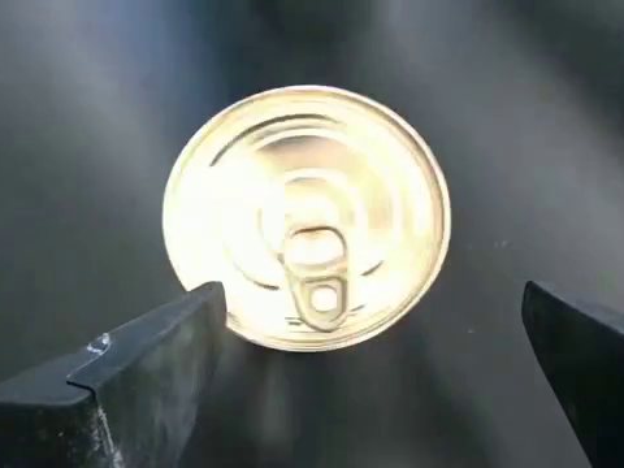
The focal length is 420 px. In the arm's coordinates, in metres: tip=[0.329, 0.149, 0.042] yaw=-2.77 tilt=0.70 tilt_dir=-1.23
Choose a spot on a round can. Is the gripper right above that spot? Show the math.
Round can: pixel (308, 207)
Spot straight below the gripper: (377, 316)
Offset right in the image: about -0.022 m
Offset up in the image: about 0.033 m
Image right, in the arm's axes = (cos(yaw), sin(yaw)) = (cos(-2.77), sin(-2.77)) = (-0.932, -0.363)
Image up, in the arm's axes = (-sin(yaw), cos(yaw)) = (0.363, -0.932)
Move = offset right * image right + offset up * image up = -0.022 * (-0.932, -0.363) + 0.033 * (0.363, -0.932) = (0.032, -0.023) m
Goal = tip + move = (0.329, 0.149) + (0.032, -0.023) = (0.361, 0.126) m
Length of the move = sqrt(0.032^2 + (-0.023)^2) = 0.039 m
Lined up (within 0.02 m)? 0.039 >= 0.02, so no
